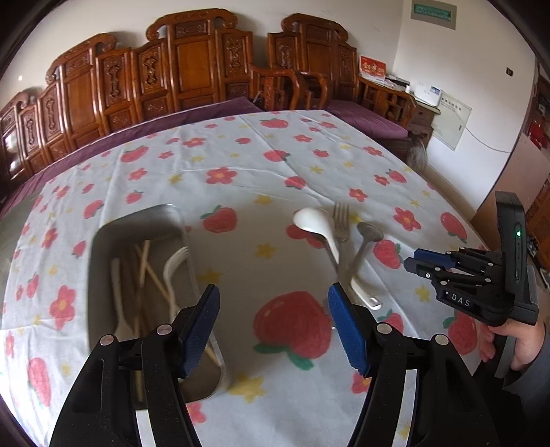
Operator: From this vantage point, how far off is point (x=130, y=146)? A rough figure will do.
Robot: 44 centimetres.
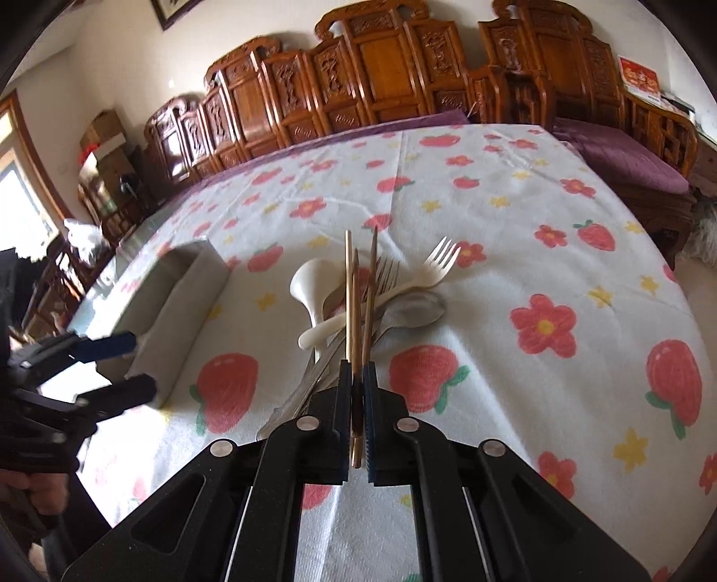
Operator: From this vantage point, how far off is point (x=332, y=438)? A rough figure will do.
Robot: 8 centimetres.
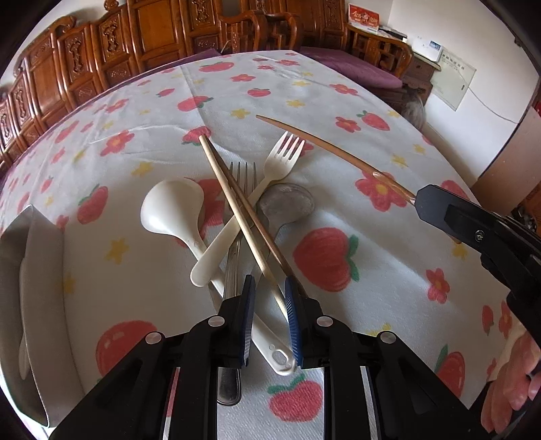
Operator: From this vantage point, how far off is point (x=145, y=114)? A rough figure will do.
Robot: 24 centimetres.
